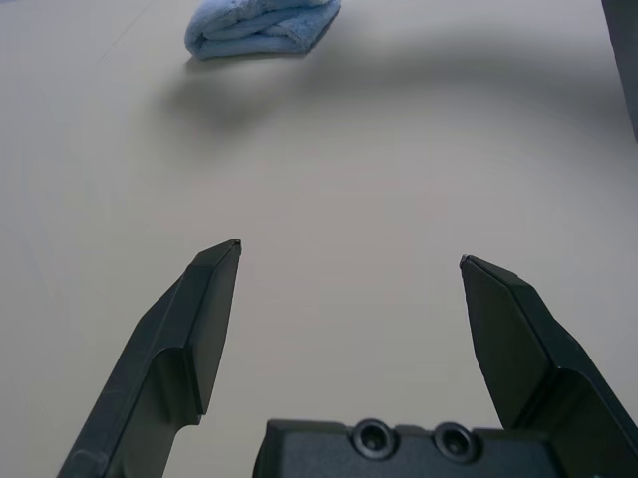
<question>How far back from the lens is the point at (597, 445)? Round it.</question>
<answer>Roughly 7 cm.</answer>
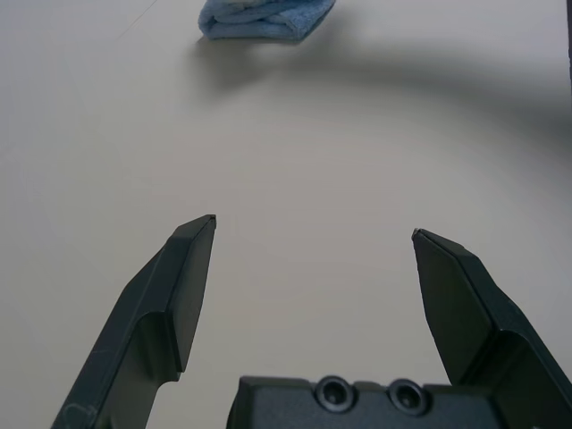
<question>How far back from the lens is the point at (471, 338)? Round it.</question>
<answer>Roughly 8 cm.</answer>
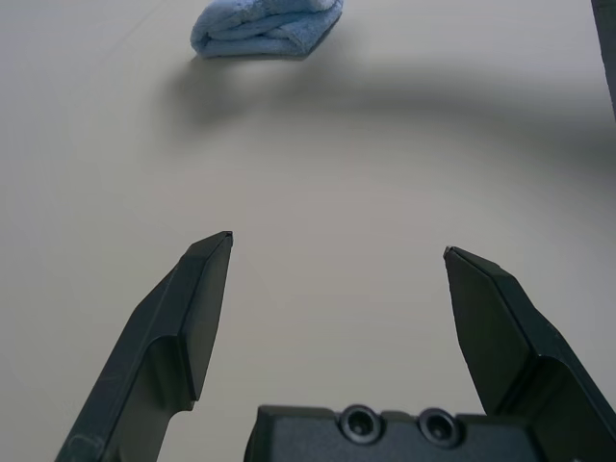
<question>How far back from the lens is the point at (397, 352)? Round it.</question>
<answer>Roughly 20 cm.</answer>
